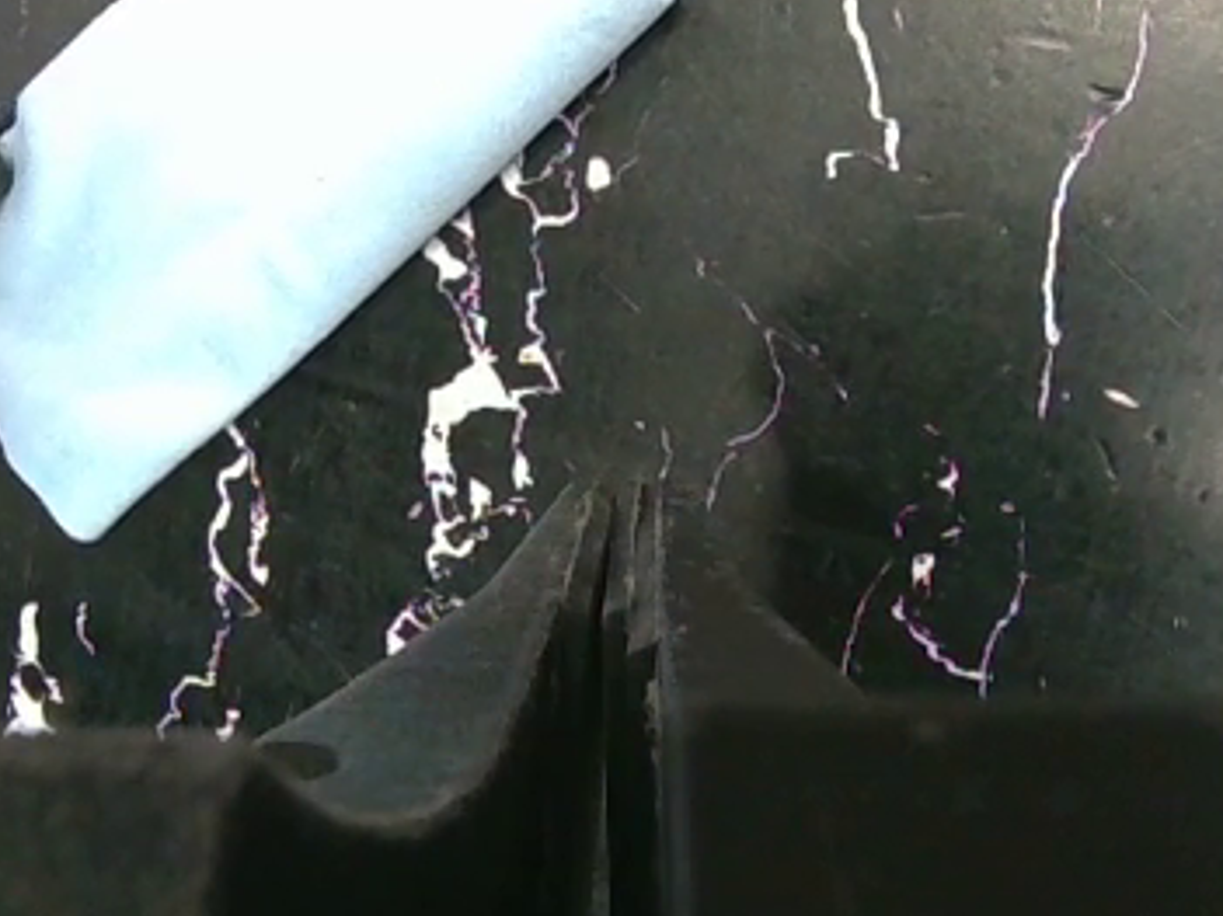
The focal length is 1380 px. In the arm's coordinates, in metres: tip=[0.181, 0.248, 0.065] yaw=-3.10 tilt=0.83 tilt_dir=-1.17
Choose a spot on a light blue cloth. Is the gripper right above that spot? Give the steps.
Light blue cloth: at (273, 165)
Spot straight below the gripper: (755, 427)
Gap right in the image ≈ -0.078 m
Gap up in the image ≈ 0.037 m
Image right, in the arm's axes = (cos(yaw), sin(yaw)) = (cos(-3.10), sin(-3.10)) = (-0.999, -0.042)
Image up, in the arm's axes = (-sin(yaw), cos(yaw)) = (0.042, -0.999)
Move = gap right * image right + gap up * image up = -0.078 * (-0.999, -0.042) + 0.037 * (0.042, -0.999) = (0.079, -0.034) m
New position = tip + move = (0.181, 0.248) + (0.079, -0.034) = (0.260, 0.214) m
Distance to move = sqrt(0.079^2 + (-0.034)^2) = 0.086 m
Lined up (within 0.02 m)? 0.086 >= 0.02, so no
